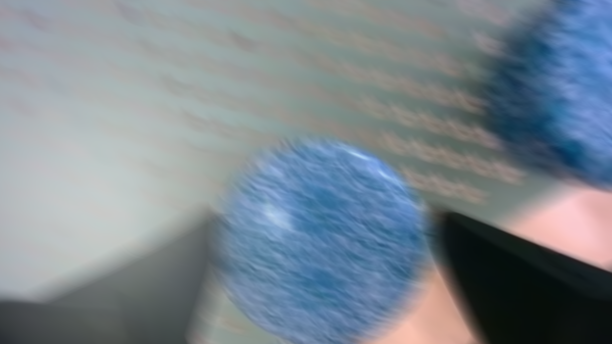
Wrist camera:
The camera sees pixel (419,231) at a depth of 8.5 cm.
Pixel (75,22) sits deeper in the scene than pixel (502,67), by 2.3 cm.
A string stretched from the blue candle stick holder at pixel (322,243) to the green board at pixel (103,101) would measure 10.3 cm.
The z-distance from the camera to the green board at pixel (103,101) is 12.7 cm.
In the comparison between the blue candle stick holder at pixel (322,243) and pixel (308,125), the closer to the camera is the blue candle stick holder at pixel (322,243).
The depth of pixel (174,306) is 7.3 cm.
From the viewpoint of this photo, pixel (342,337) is 9.0 cm away.
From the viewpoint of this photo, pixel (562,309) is 6.3 cm away.
